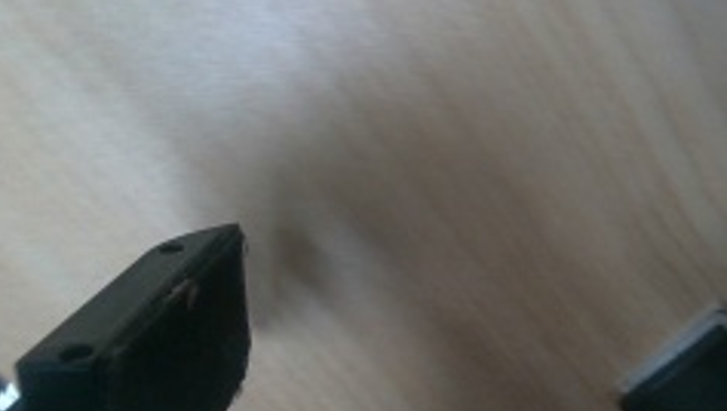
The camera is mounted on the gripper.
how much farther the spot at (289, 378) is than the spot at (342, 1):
2 centimeters
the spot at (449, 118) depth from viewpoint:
9 centimeters
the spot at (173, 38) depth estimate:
10 centimeters
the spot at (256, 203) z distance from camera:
10 centimeters
